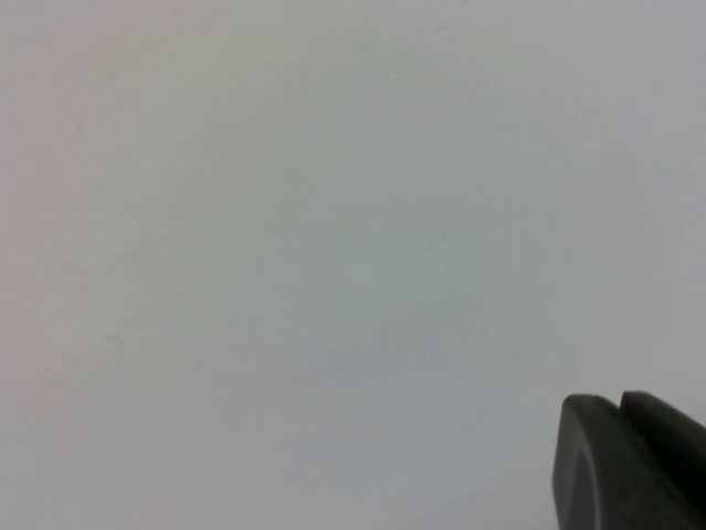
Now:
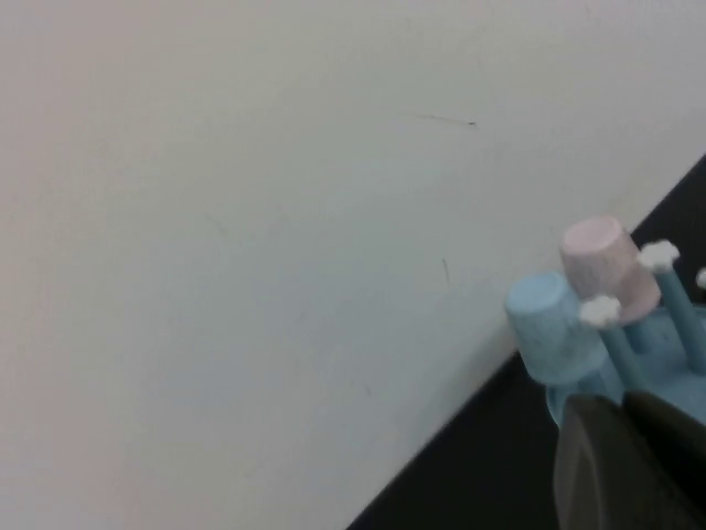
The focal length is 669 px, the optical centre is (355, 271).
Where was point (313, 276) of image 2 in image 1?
out of view
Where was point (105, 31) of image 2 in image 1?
[423, 306]
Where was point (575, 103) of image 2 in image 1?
out of view
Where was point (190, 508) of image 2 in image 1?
out of view
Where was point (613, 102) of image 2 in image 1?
out of view
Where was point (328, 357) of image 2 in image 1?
out of view
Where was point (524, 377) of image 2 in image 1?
out of view
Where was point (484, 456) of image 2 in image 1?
out of view
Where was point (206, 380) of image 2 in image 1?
out of view
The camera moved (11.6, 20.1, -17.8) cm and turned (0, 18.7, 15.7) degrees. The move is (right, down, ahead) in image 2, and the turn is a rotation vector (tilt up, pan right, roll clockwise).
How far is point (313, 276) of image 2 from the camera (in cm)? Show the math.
Match in image 1: out of view, so can't triangulate
Estimated depth ≈ 63.9 cm
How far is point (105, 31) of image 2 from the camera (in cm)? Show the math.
Match in image 1: (423, 306)
Lens distortion: small
Corrected for the turn = (423, 306) rotated by (0, -18.7, -15.7) degrees = (212, 317)
Shift in y = 317 − 31 = 286 px
Pixels from centre = 317 − 271 = 46 px
Depth = (focal length × move down − pixels from centre × move ahead) ÷ shift = (669 × 20.1 − 46 × (-17.8)) ÷ 286 = (13446.9 − (-818.8)) ÷ 286 = 14265.7 ÷ 286 = 49.9 cm
